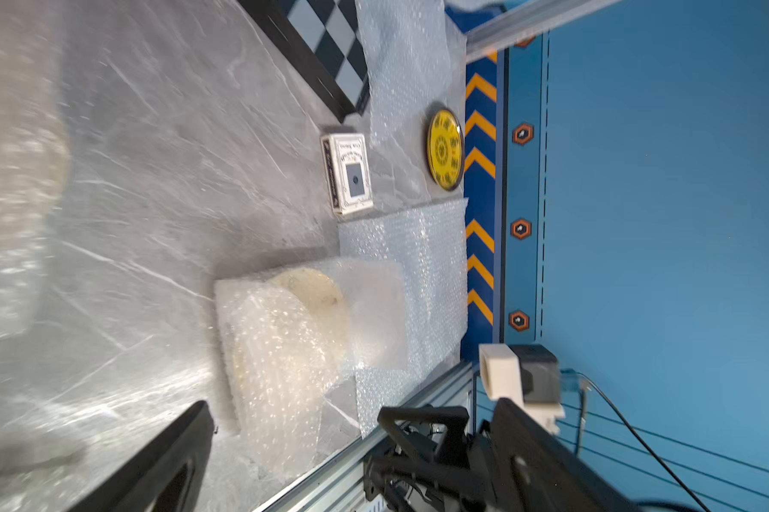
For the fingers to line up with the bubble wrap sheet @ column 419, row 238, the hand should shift twelve centimetres to the right.
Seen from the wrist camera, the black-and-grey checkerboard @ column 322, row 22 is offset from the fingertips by three centimetres to the left.
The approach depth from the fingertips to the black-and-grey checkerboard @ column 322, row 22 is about thirty-two centimetres.
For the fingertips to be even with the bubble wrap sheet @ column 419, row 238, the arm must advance forty-one centimetres.
